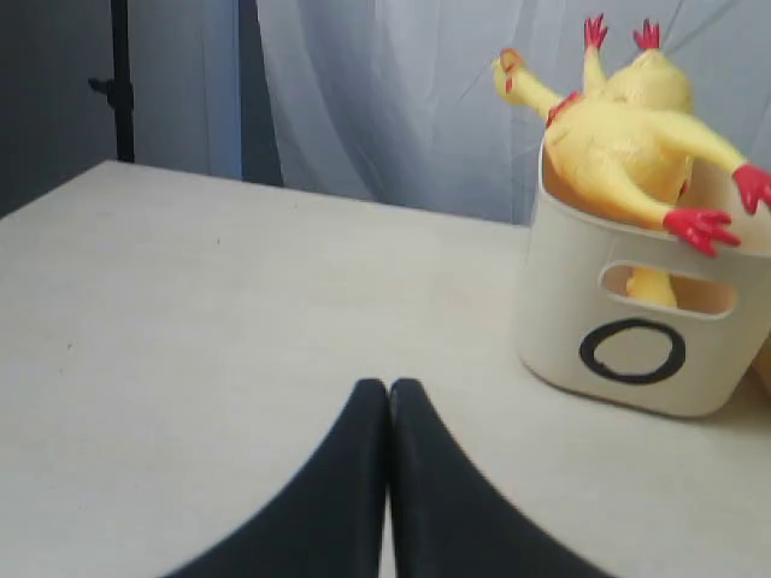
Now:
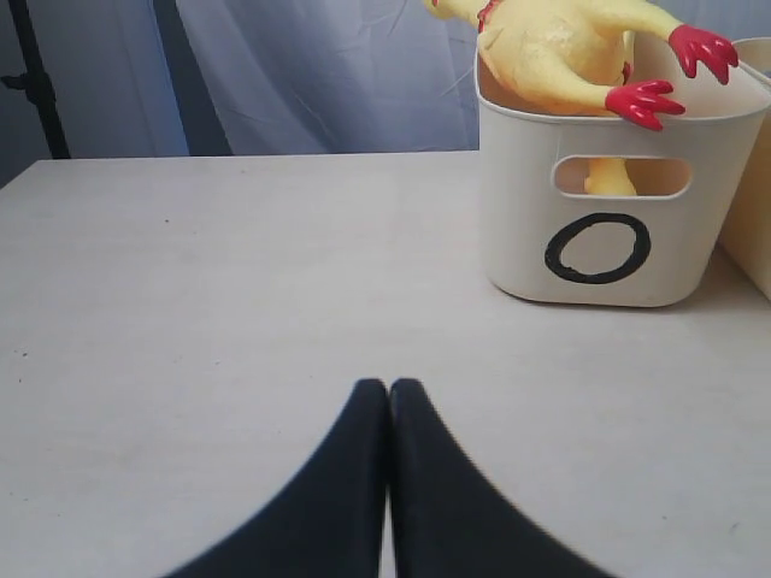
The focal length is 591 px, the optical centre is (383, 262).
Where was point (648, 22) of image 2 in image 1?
[714, 153]
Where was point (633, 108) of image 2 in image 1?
[690, 233]
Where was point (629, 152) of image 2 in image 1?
[677, 269]
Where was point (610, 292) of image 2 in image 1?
[636, 393]
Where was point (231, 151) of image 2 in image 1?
[283, 182]
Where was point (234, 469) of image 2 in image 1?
[255, 500]
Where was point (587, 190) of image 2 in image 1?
[628, 292]
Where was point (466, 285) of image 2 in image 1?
[496, 361]
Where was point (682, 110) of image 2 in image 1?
[738, 243]
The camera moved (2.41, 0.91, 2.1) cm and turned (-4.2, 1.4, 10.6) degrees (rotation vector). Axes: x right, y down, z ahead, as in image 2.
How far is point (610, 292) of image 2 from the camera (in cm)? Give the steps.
Match in image 1: (636, 393)
Lens distortion: small
With the camera's turn undone = (636, 393) rotated by (4.2, -1.4, -10.6) degrees = (632, 301)
Disparity in x = 632 - 610 = 22 px
Pixels from centre = 632 - 383 = 249 px
Depth = (focal length · move right - pixels from centre · move ahead) / disparity = (591 · 2.41 - 249 · 2.1) / 22 = (1424.31 - 522.9) / 22 = 901.41 / 22 = 41.0 cm
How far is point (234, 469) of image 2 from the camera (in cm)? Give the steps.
Match in image 1: (255, 500)
Lens distortion: small
With the camera's turn undone = (255, 500) rotated by (4.2, -1.4, -10.6) degrees = (285, 472)
Disparity in x = 285 - 234 = 51 px
Pixels from centre = 285 - 383 = -98 px
Depth = (focal length · move right - pixels from centre · move ahead) / disparity = (591 · 2.41 - (-98) · 2.1) / 51 = (1424.31 - (-205.8)) / 51 = 1630.11 / 51 = 32.0 cm
